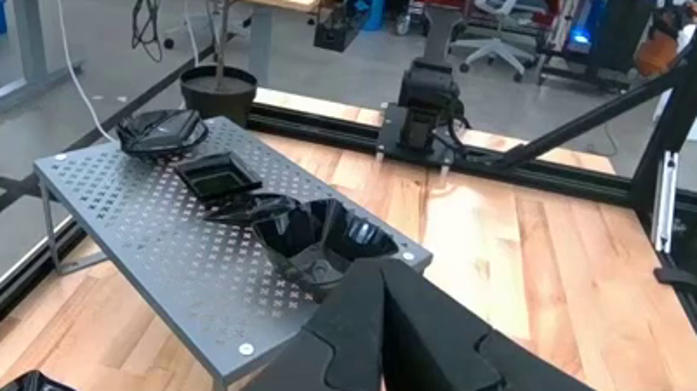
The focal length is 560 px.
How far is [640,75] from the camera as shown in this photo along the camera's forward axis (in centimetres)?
383.8

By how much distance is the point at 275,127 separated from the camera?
3.072ft

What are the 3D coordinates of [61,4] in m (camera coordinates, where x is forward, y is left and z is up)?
(3.870, 2.024, 1.350)

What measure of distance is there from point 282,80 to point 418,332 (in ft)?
10.670

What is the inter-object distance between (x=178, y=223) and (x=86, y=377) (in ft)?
0.530

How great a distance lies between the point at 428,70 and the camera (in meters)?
0.877

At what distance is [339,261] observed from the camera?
45.3 centimetres

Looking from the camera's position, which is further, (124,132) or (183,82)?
(183,82)

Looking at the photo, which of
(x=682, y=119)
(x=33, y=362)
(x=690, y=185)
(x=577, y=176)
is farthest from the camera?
(x=690, y=185)

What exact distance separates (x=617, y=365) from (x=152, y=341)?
0.479m

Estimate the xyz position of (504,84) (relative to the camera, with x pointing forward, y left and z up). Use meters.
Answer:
(3.800, -1.045, 0.748)

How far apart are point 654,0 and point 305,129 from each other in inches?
137.56

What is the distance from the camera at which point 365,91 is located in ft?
10.794

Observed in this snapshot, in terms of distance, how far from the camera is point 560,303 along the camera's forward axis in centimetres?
67.8

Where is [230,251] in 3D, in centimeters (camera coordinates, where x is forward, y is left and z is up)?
(45.3, 9.6, -4.5)

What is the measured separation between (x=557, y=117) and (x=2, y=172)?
294.4cm

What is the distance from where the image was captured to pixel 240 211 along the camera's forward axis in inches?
19.07

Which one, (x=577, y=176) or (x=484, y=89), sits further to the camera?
(x=484, y=89)

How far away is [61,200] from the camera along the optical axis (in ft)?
1.604

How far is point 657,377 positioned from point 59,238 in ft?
2.156

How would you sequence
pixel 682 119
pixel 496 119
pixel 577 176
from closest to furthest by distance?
pixel 682 119 < pixel 577 176 < pixel 496 119

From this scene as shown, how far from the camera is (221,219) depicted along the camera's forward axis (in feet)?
1.571

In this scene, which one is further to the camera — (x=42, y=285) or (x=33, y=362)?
(x=42, y=285)
